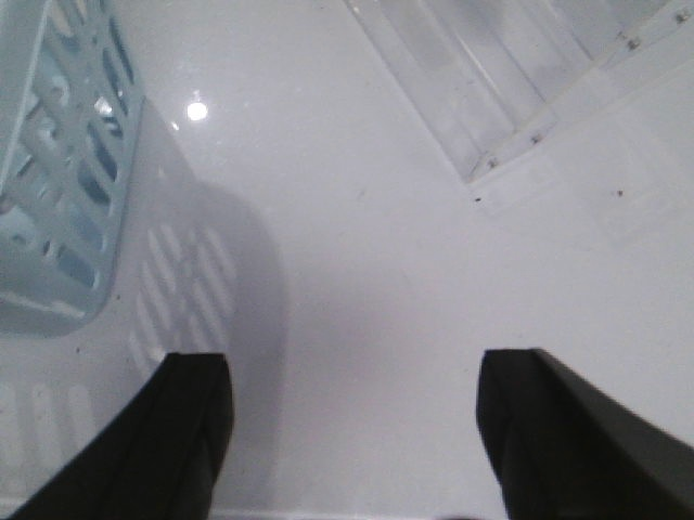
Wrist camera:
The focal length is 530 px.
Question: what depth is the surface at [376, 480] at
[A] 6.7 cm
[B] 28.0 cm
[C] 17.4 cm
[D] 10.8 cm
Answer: [B] 28.0 cm

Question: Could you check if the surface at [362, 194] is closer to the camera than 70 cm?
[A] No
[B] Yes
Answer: [B] Yes

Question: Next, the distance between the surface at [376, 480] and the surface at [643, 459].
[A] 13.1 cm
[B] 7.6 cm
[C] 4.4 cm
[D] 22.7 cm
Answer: [D] 22.7 cm

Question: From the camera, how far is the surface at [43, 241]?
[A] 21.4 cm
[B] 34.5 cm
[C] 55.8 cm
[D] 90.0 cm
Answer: [A] 21.4 cm

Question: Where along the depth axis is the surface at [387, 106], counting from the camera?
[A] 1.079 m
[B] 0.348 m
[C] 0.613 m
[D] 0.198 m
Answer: [B] 0.348 m

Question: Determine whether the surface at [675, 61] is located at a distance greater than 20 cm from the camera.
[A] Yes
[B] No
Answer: [A] Yes

